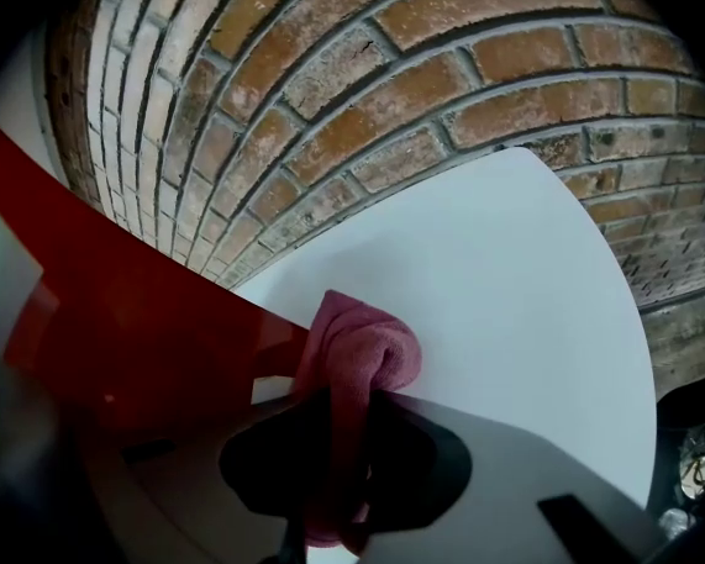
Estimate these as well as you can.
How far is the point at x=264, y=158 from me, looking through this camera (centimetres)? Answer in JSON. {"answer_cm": 21.1}
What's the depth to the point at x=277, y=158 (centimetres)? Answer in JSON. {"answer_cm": 21.1}
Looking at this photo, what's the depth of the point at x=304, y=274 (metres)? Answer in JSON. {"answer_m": 0.304}
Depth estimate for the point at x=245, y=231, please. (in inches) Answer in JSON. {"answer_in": 13.4}
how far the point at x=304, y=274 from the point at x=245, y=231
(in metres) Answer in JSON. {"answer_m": 0.166}
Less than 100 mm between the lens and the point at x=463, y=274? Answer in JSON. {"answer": false}
